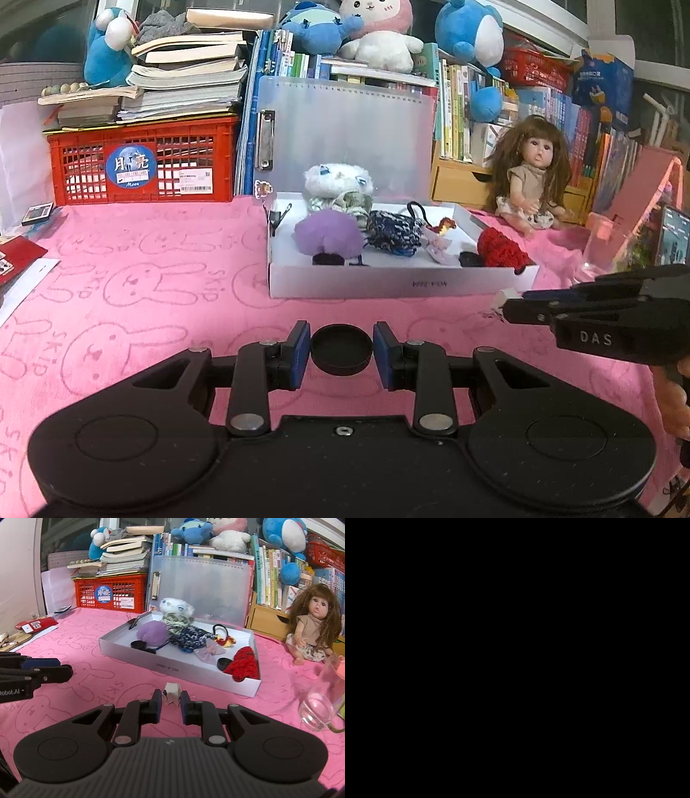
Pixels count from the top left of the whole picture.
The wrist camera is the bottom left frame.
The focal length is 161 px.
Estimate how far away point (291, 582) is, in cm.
36.7
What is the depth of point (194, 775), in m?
0.038
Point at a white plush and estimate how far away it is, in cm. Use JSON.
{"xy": [177, 606], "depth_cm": 37.4}
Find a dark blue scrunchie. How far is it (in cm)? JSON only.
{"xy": [192, 640], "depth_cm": 33.6}
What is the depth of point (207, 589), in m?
0.470
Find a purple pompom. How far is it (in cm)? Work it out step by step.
Pixel: (152, 632)
Edge pixels: (136, 637), (167, 631)
Apparent size = √((167 - 136)² + (637 - 631)²) = 32 px
Actual size ≈ 7.3 cm
Depth = focal length · actual size / apparent size = 161 · 7.3 / 32 = 36.7 cm
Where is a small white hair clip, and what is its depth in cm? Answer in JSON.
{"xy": [172, 691], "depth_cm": 15.0}
